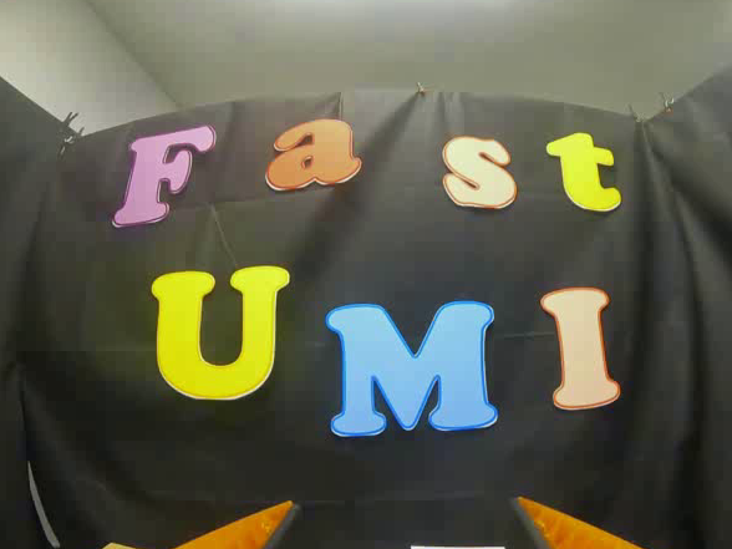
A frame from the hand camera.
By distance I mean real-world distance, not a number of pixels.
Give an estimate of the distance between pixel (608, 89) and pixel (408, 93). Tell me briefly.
About 139.3 cm, straight-line.
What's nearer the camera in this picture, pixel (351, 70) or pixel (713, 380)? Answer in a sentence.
Pixel (713, 380) is closest.
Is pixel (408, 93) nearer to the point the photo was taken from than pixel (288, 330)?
no
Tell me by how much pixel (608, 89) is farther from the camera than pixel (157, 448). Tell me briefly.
Looks like 90.5 cm.
